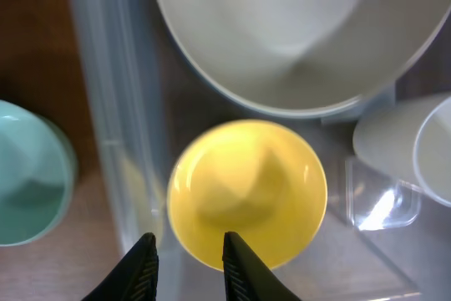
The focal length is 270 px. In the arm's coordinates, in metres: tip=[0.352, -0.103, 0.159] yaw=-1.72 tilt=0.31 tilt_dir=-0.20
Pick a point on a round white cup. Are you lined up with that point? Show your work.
Round white cup: pixel (406, 137)
Going straight down, the gripper lands at: (189, 170)
Error right in the image ~ 0.148 m
Error up in the image ~ 0.031 m
Image right, in the arm's axes = (cos(yaw), sin(yaw)) = (cos(-1.72), sin(-1.72)) = (-0.149, -0.989)
Image up, in the arm's axes = (-sin(yaw), cos(yaw)) = (0.989, -0.149)
Move = error right * image right + error up * image up = 0.148 * (-0.149, -0.989) + 0.031 * (0.989, -0.149) = (0.009, -0.151) m
Goal = tip + move = (0.352, -0.103) + (0.009, -0.151) = (0.361, -0.254) m
Length of the move = sqrt(0.009**2 + (-0.151)**2) = 0.151 m
Lined up (within 0.02 m)? 0.151 >= 0.02, so no
